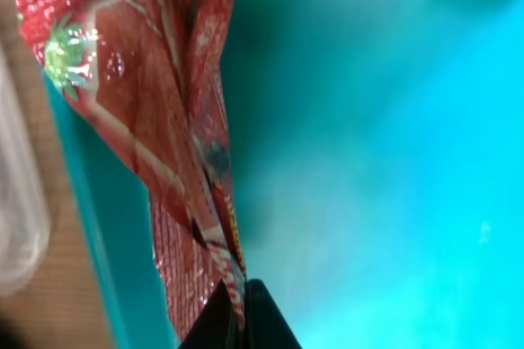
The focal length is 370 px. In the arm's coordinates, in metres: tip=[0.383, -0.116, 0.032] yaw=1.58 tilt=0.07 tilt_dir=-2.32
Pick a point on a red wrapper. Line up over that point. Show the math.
Red wrapper: at (124, 41)
Going straight down, the gripper lands at: (244, 223)
Offset right in the image: about -0.022 m
Offset up in the image: about 0.063 m
Image right, in the arm's axes = (cos(yaw), sin(yaw)) = (cos(1.58), sin(1.58)) = (-0.009, 1.000)
Image up, in the arm's axes = (-sin(yaw), cos(yaw)) = (-1.000, -0.009)
Move = offset right * image right + offset up * image up = -0.022 * (-0.009, 1.000) + 0.063 * (-1.000, -0.009) = (-0.063, -0.023) m
Goal = tip + move = (0.383, -0.116) + (-0.063, -0.023) = (0.320, -0.139) m
Length of the move = sqrt((-0.063)^2 + (-0.023)^2) = 0.067 m
Lined up before moving (within 0.02 m)? 0.067 >= 0.02, so no
